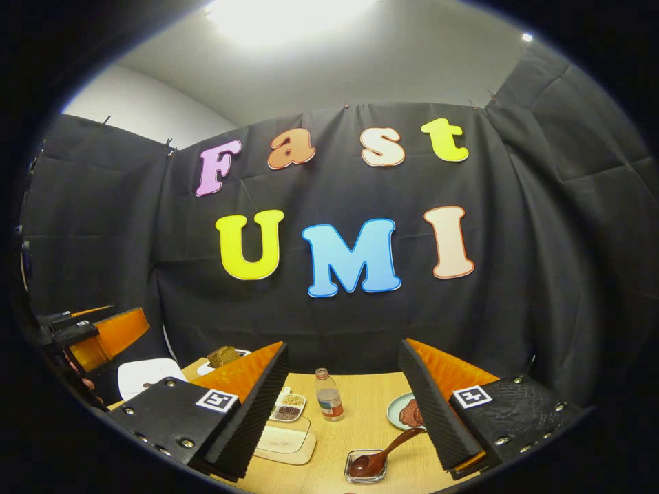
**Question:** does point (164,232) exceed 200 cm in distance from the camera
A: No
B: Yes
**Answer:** A

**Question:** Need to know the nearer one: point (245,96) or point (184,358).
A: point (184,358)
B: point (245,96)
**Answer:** A

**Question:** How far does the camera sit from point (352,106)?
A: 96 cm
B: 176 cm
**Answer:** A

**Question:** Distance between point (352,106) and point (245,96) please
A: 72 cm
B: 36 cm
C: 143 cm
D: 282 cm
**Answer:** C

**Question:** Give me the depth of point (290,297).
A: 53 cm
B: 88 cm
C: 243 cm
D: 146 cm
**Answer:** B

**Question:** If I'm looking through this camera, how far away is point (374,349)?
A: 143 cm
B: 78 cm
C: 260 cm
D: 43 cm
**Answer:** B

